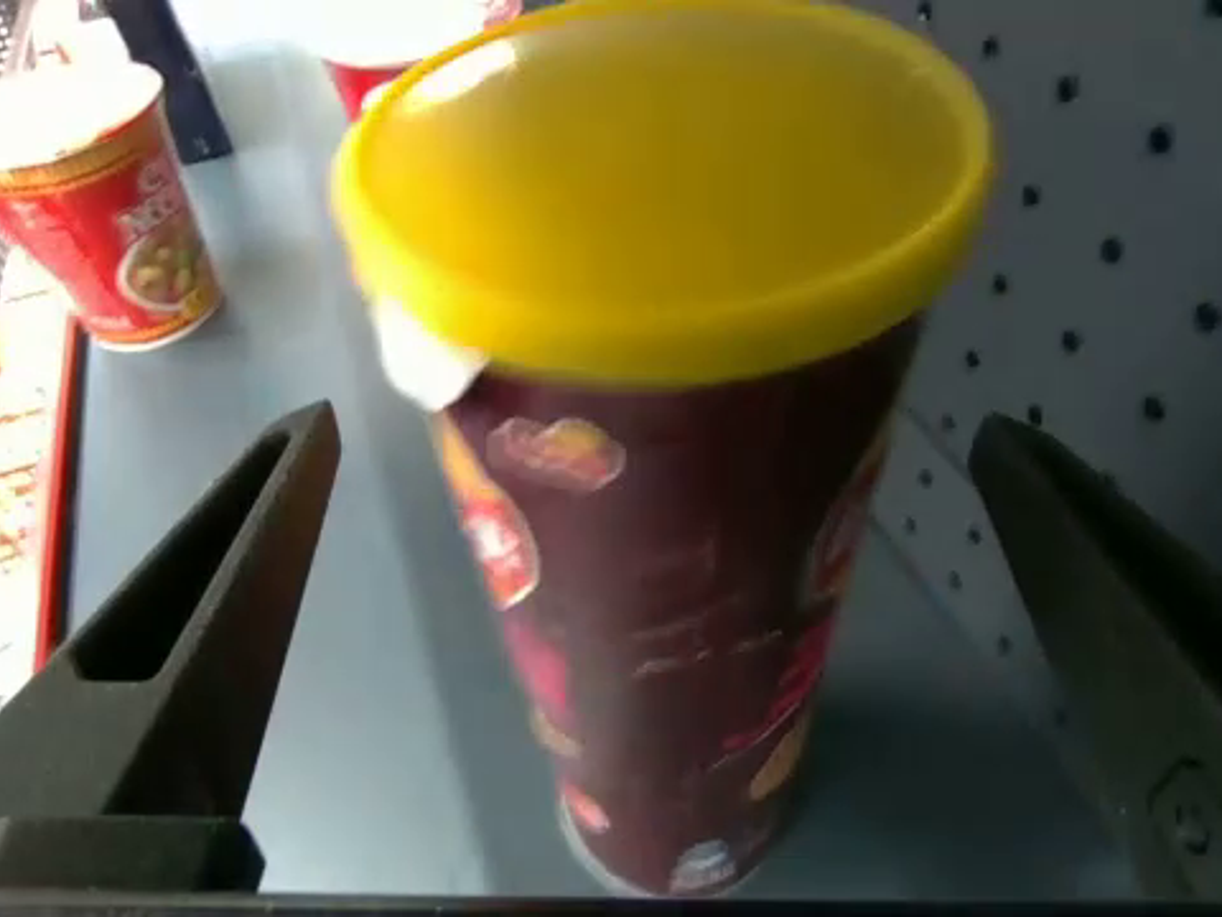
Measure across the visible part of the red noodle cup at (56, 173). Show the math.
Real span ≈ 12.2 cm
Opposite edges: (28, 72), (104, 344)
Span in pixels = √((104 - 28)² + (344 - 72)²) = 282 px
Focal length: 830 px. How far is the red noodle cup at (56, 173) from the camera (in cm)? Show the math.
Depth = focal length × real span / span in pixels = 830 × 12.2 / 282 = 35.9 cm
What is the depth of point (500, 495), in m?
0.107
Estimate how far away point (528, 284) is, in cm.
8.1
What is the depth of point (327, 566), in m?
0.311
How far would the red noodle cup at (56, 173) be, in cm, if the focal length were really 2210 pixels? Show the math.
Depth = focal length × real span / span in pixels = 2210 × 12.2 / 282 = 95.6 cm
